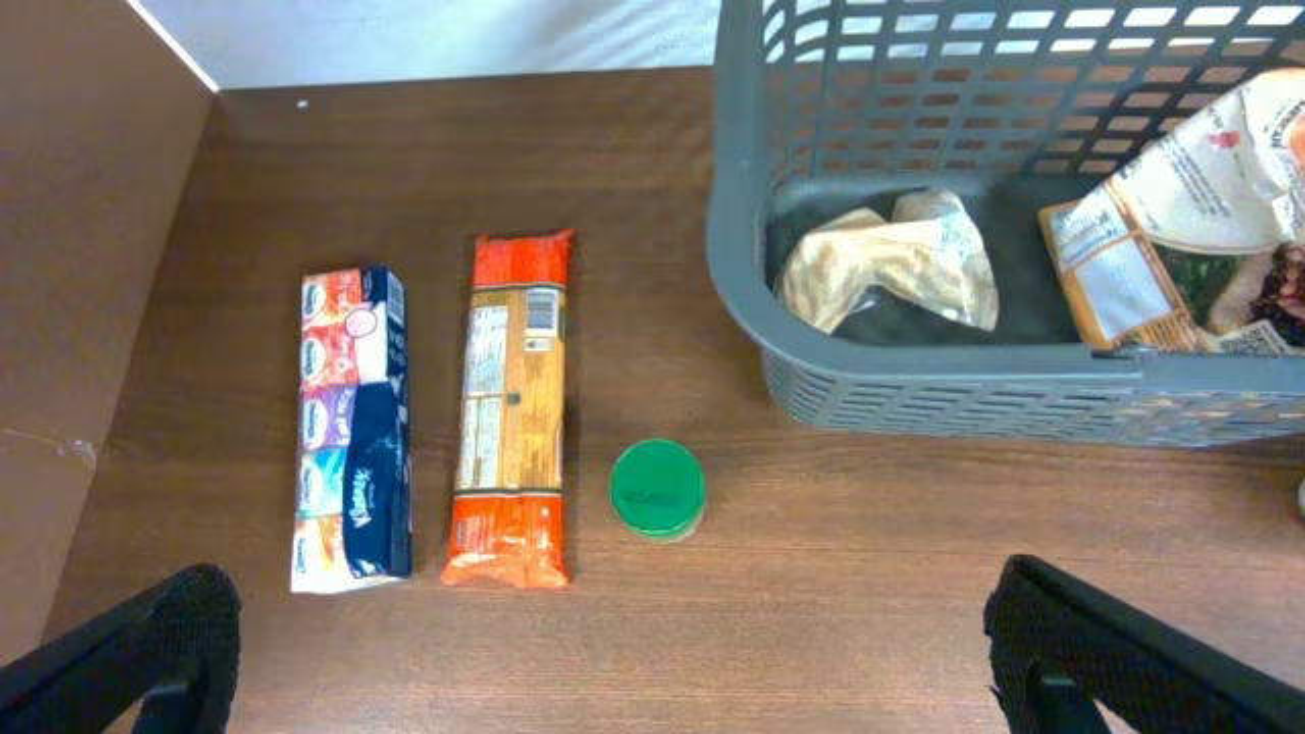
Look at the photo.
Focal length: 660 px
Query: If the photo were rotated 360 degrees, which side would the blue-and-white tissue pack end up on, right or left?
Result: Left
Query: To help a person at the camera spot the blue-and-white tissue pack, should I tell them it's right or left of the green-lidded jar?
Result: Left
